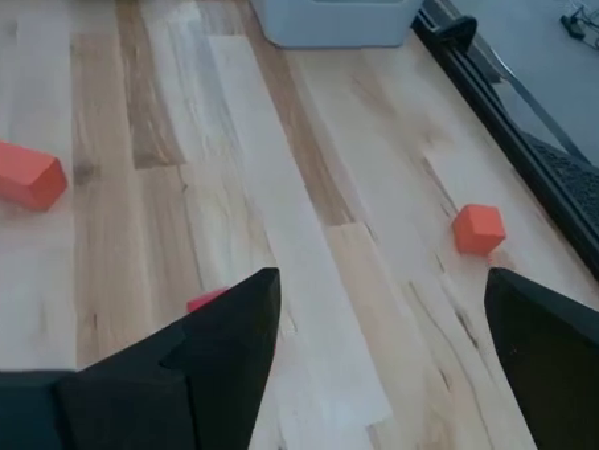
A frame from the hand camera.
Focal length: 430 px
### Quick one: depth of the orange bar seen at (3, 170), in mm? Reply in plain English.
The orange bar seen at (3, 170) appears at a camera distance of 284 millimeters.

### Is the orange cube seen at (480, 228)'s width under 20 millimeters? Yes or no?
no

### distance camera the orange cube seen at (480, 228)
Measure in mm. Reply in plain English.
From the lens, the orange cube seen at (480, 228) is about 347 millimeters away.

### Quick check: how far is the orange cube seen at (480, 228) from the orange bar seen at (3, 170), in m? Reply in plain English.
Measured in 3D, the distance from the orange cube seen at (480, 228) to the orange bar seen at (3, 170) is 0.346 meters.

